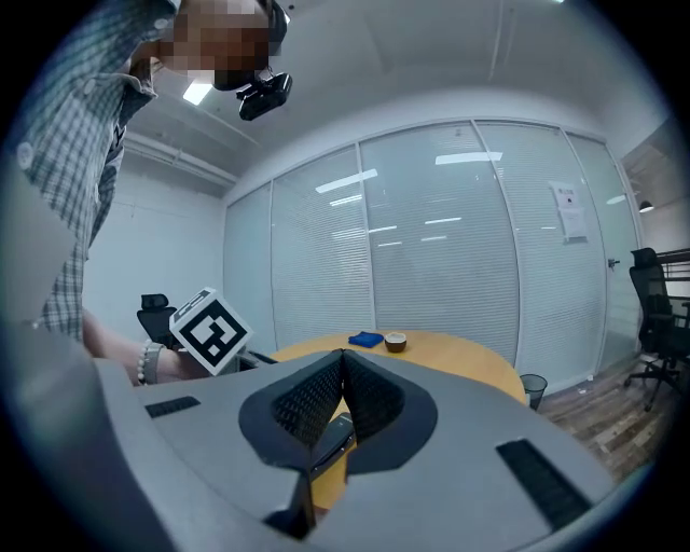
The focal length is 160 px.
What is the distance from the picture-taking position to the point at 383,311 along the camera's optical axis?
45.55 inches

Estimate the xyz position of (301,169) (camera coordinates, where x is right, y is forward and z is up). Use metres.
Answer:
(-0.460, 1.498, 1.066)

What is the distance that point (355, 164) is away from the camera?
1.266m

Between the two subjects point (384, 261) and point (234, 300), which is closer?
point (384, 261)

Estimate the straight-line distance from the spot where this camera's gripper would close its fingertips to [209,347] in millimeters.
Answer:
126

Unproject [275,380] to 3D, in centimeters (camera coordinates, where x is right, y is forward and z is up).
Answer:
(-3.5, 6.8, -5.3)

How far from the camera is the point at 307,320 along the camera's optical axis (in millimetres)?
1420

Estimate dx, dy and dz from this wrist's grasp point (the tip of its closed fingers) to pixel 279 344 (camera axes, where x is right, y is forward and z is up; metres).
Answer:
(-0.686, 1.458, -0.704)

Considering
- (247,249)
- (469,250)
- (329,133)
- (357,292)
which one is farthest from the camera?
(247,249)

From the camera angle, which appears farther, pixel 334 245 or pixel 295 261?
pixel 295 261

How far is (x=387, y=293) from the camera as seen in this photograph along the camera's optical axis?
114.8 cm

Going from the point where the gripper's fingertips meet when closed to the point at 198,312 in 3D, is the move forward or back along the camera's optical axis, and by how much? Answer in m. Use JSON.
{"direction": "forward", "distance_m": 0.019}

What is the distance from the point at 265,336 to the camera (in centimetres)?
165.5

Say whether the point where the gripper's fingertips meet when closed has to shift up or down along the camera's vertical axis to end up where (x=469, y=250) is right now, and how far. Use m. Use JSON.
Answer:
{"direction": "up", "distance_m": 0.198}

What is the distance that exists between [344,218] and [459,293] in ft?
3.358

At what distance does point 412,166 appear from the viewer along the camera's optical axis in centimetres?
107.8

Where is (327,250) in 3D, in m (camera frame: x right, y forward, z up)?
(-0.156, 1.354, 0.184)

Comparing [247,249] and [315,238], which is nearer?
[315,238]

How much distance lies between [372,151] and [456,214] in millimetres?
871

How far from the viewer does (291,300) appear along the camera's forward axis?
149.8 centimetres

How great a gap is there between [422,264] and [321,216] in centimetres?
91.6

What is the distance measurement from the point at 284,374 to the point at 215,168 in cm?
279.7

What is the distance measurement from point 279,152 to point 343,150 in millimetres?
909

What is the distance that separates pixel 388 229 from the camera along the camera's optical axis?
45.38 inches

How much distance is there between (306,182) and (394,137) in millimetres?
906

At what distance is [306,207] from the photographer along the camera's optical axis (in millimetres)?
1451

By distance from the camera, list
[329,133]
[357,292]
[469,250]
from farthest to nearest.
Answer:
[329,133] → [357,292] → [469,250]
